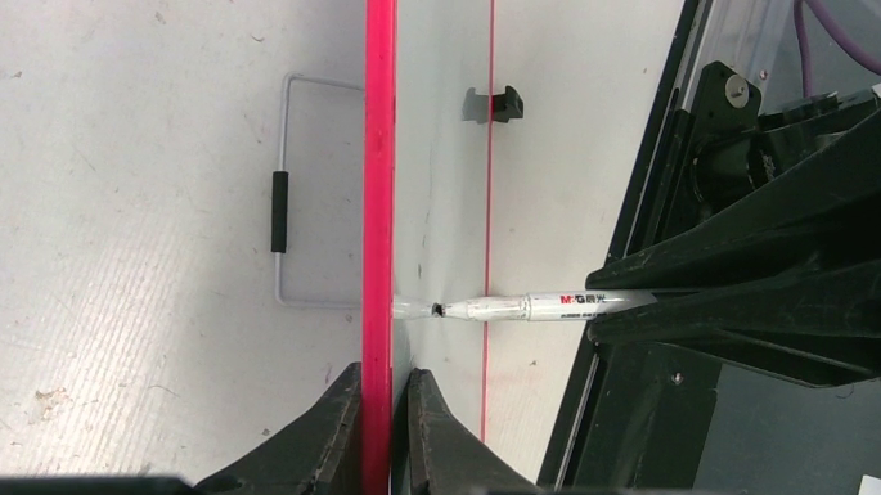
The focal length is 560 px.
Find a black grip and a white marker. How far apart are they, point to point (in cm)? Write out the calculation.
Black grip: at (281, 176), depth ≈ 36.5 cm
White marker: at (561, 305), depth ≈ 18.4 cm
Offset across the image ≈ 16.1 cm
Depth offset = 36.5 - 18.4 = 18.1 cm
Distance = √(offset across the image² + depth offset²) = √(16.1² + 18.1²) = 24.2 cm
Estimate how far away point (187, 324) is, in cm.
35.0
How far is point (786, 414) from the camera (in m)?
0.558
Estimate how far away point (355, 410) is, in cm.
11.1
